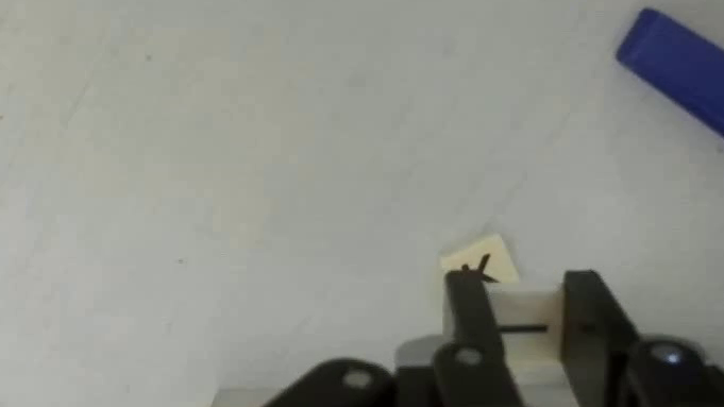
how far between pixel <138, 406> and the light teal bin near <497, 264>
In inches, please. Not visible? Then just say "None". None
Point to a cream letter tile. Not visible? Then just say "None". <525, 346>
Compute the depth of pixel <538, 174> in camera coordinates. In inches, please. 8 in
